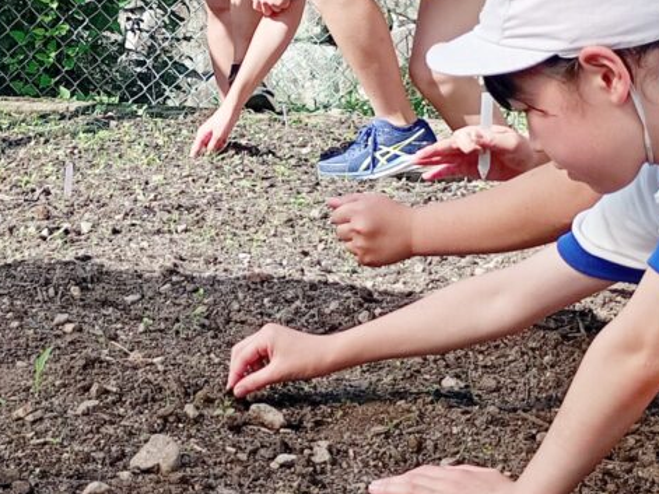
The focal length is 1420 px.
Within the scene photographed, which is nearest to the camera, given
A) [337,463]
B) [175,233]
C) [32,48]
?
[337,463]

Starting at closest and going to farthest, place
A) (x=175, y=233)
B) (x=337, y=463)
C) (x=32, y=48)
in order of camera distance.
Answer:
(x=337, y=463) < (x=175, y=233) < (x=32, y=48)

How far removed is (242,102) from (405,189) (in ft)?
2.04

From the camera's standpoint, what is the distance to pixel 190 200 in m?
4.49

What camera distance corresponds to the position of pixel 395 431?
8.87 ft

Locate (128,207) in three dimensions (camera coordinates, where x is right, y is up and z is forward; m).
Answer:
(-0.62, 0.12, 4.36)

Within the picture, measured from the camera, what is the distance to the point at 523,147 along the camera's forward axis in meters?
2.78

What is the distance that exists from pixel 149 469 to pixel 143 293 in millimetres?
1024

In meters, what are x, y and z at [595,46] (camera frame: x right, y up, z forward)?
(0.36, 0.27, 1.94)

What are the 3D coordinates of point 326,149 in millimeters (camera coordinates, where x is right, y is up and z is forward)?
(-11, 367, 5335)

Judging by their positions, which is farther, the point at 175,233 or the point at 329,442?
the point at 175,233

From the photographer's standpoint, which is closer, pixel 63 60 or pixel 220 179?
pixel 220 179

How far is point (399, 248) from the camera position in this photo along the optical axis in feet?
8.77

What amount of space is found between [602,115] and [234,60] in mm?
3813

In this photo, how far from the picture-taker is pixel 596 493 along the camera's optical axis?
2.51m

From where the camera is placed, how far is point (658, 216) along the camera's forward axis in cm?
229

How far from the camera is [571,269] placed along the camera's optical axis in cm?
252

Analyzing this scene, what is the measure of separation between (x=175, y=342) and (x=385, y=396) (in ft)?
1.71

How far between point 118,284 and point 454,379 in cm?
96

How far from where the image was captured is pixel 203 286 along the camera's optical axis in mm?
3553

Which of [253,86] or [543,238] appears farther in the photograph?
[253,86]

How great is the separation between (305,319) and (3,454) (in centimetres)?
97

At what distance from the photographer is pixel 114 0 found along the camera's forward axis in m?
7.20
